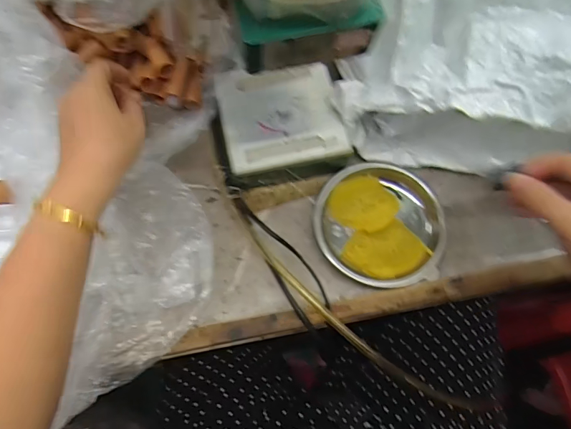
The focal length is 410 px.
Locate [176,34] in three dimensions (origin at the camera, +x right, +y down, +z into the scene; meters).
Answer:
(-0.093, -0.153, 0.346)

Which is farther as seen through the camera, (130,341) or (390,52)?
(390,52)

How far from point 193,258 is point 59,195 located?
0.141 meters

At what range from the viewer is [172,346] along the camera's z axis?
0.364 metres

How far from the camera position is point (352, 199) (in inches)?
18.10

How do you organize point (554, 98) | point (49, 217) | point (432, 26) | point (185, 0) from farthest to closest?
point (432, 26) → point (554, 98) → point (185, 0) → point (49, 217)

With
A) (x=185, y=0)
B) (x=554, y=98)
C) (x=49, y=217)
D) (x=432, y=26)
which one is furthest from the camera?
(x=432, y=26)

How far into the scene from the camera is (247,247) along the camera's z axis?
435 millimetres

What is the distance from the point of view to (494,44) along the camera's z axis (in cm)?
39.4

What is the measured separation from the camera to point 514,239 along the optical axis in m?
0.460

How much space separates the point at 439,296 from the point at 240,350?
23.1cm

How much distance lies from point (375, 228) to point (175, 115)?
0.261 m

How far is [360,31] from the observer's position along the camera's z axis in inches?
10.93

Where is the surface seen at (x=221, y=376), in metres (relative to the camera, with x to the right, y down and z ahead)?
(-0.074, 0.184, 0.466)

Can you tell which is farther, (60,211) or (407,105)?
(407,105)

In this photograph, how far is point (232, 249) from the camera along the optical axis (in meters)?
0.433

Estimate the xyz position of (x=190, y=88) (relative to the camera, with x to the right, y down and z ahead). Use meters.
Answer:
(-0.109, -0.144, 0.465)

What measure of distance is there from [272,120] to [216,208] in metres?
0.111

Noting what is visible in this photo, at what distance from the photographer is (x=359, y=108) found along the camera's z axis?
42.9 cm

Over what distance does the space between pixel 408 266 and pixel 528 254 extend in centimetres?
13.3

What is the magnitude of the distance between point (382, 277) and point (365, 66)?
229 mm

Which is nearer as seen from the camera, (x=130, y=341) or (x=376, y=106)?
(x=130, y=341)

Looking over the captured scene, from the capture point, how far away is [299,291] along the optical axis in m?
0.392
